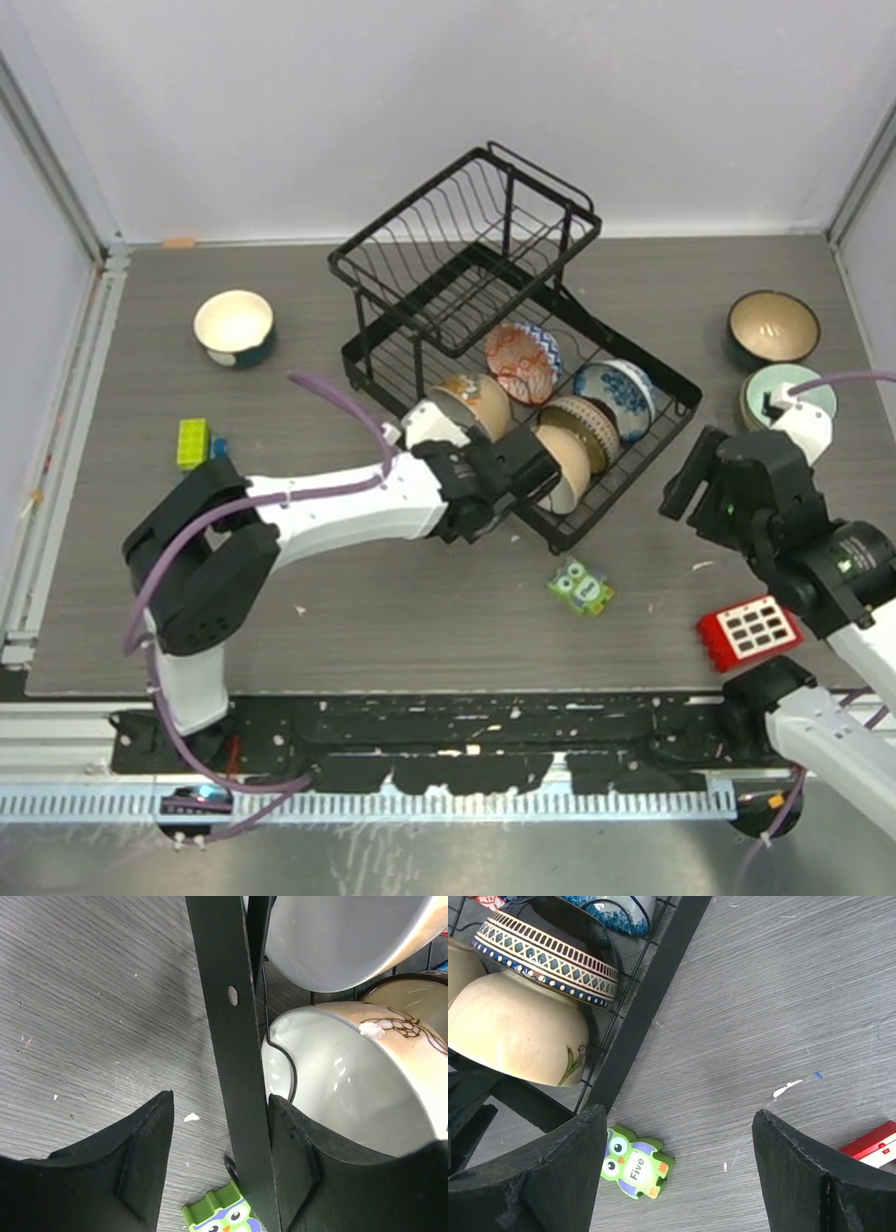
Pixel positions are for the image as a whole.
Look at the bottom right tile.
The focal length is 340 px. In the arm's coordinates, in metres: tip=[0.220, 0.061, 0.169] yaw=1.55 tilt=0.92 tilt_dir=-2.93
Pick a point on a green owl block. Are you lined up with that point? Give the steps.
Green owl block: pixel (634, 1166)
Spot straight below the gripper: (734, 1096)
Offset right in the picture: about -0.090 m
Offset up in the picture: about -0.064 m
Picture right, in the arm's axes = (cos(yaw), sin(yaw)) = (cos(1.55), sin(1.55)) = (0.021, 1.000)
Picture up, in the arm's axes = (-sin(yaw), cos(yaw)) = (-1.000, 0.021)
Move = offset right * picture right + offset up * picture up = -0.090 * (0.021, 1.000) + (-0.064) * (-1.000, 0.021) = (0.062, -0.091) m
New position = tip + move = (0.220, 0.061) + (0.062, -0.091) = (0.282, -0.030) m
Distance to move = sqrt(0.062^2 + (-0.091)^2) = 0.110 m
Lined up (within 0.02 m)? 0.110 >= 0.02, so no
